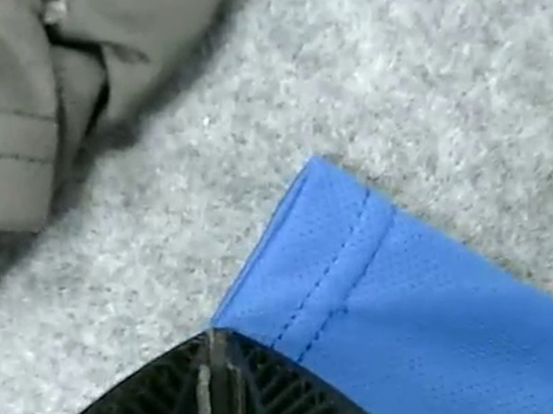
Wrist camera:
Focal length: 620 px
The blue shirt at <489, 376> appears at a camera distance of 12 centimeters.
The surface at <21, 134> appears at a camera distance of 9 centimeters.
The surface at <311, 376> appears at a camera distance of 11 centimeters.
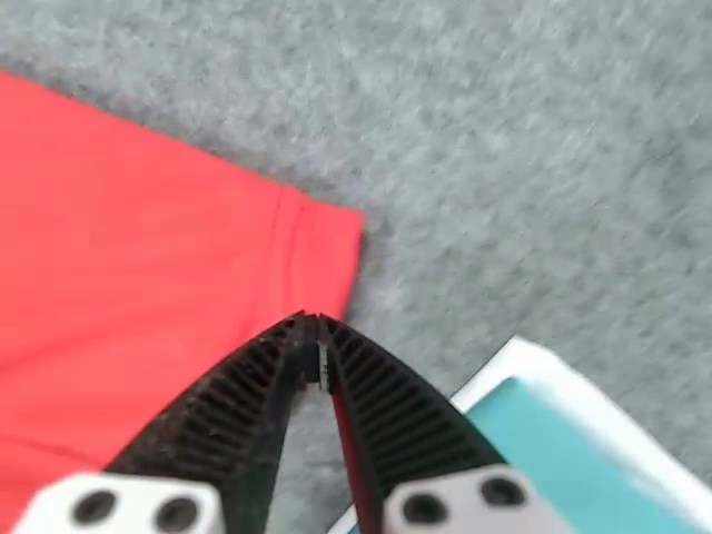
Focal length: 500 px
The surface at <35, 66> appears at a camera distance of 15 centimeters.
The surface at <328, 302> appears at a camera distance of 16 centimeters.
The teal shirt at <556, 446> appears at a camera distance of 18 centimeters.
